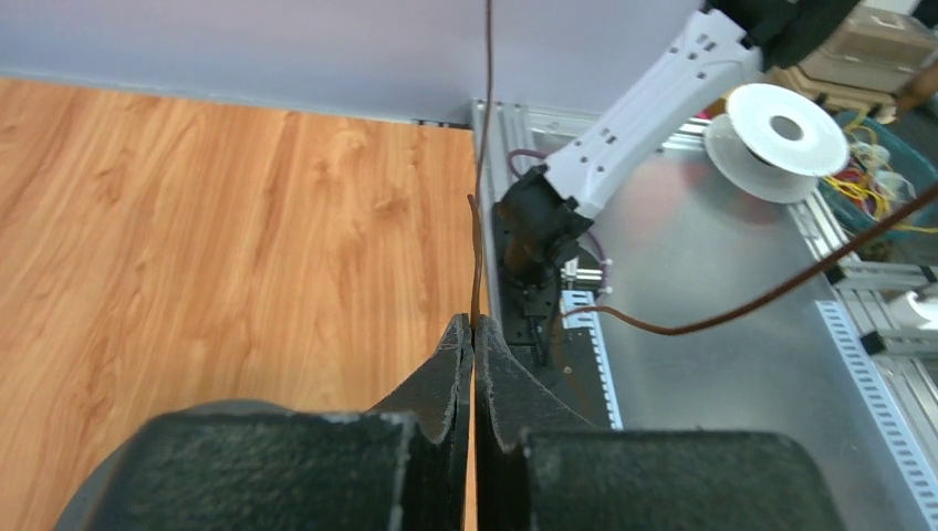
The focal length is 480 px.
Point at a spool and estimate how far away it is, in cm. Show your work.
Position in the image: (777, 143)
Edges: (727, 111), (821, 176)
Size in pixels = √((821 − 727)² + (176 − 111)²) = 114 px
Real size ≈ 16.9 cm
Distance from the camera = focal length × real size ÷ size in pixels = 480 × 16.9 ÷ 114 = 71.2 cm
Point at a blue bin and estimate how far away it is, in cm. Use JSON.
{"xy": [909, 165], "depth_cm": 105.5}
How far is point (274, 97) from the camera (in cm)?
71.1
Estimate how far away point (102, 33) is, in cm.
61.2
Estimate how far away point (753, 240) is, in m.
0.703
